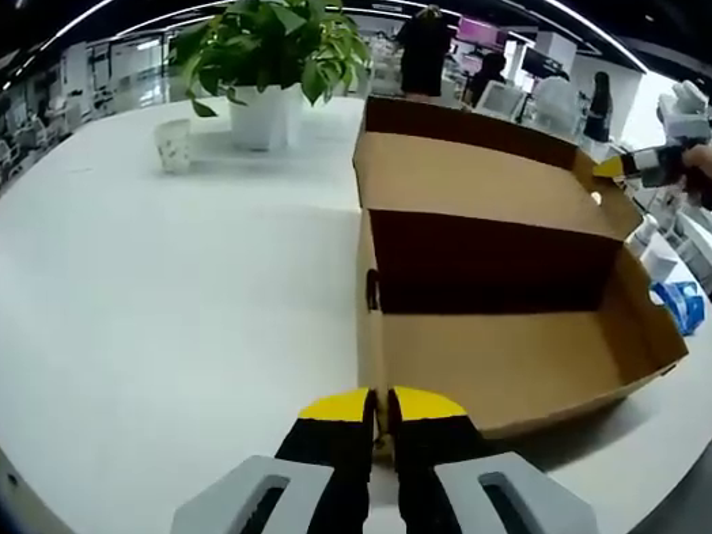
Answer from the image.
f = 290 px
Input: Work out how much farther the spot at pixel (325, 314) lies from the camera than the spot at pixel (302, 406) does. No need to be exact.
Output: 6 centimetres
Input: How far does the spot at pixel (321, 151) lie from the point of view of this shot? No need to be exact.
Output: 50 centimetres
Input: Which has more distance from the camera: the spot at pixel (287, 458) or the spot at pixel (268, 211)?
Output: the spot at pixel (268, 211)
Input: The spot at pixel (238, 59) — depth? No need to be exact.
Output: 31 centimetres
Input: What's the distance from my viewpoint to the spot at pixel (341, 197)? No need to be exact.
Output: 39 centimetres
